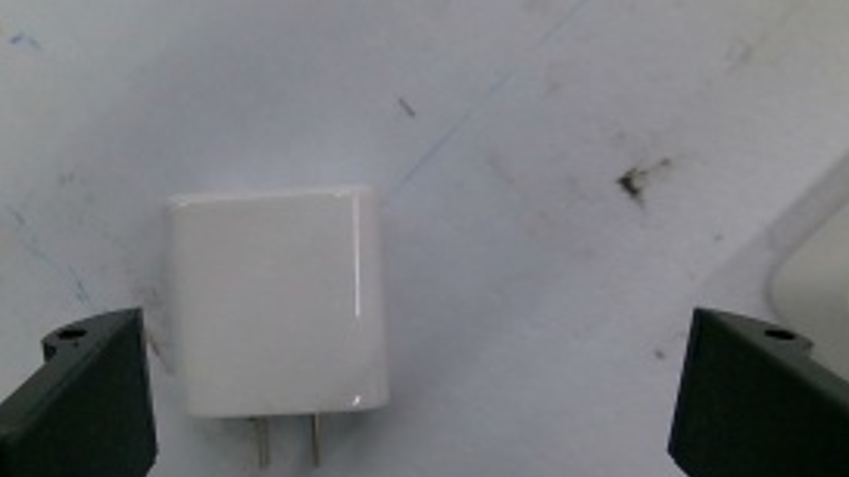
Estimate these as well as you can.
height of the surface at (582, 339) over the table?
0.0 centimetres
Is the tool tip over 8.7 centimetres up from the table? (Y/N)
N
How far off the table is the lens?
17.0 centimetres
